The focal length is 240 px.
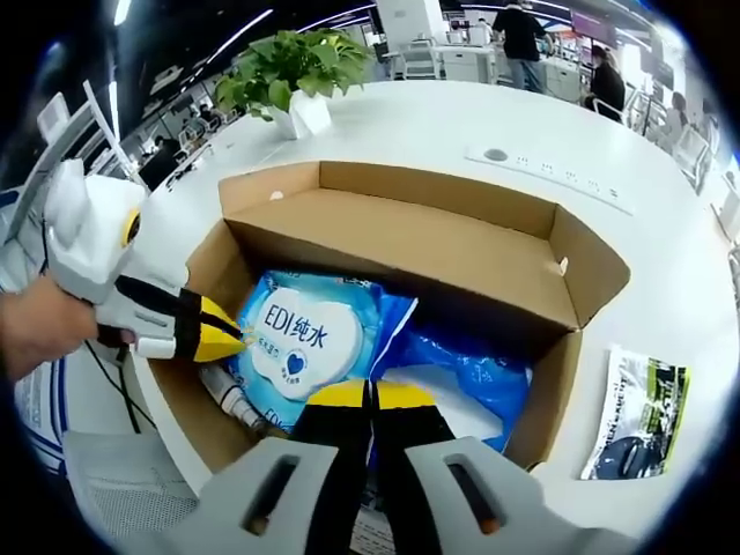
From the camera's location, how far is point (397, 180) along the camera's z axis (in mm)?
261

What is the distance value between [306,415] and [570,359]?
0.114 meters

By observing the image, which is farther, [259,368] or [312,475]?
[259,368]

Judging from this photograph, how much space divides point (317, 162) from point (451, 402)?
1.034 ft

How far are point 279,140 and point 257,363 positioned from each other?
2.067ft

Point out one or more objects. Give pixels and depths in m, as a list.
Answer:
- white table [441,127]: 0.403 m

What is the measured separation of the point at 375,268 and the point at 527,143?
1.317 feet

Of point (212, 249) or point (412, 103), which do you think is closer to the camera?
point (212, 249)

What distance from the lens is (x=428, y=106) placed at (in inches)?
19.45

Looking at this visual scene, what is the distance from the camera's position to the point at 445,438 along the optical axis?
2.37 inches

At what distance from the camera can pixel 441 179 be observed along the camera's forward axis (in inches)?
9.22

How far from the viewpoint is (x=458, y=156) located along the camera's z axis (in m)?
0.328

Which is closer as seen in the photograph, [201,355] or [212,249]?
[201,355]

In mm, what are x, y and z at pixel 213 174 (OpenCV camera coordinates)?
(-498, -315, 611)

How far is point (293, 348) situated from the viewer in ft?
0.503

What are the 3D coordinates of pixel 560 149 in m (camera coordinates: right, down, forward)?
(0.344, -0.224, 0.298)

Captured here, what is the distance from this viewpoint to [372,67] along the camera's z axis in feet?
11.521

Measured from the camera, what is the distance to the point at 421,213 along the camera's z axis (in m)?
0.227
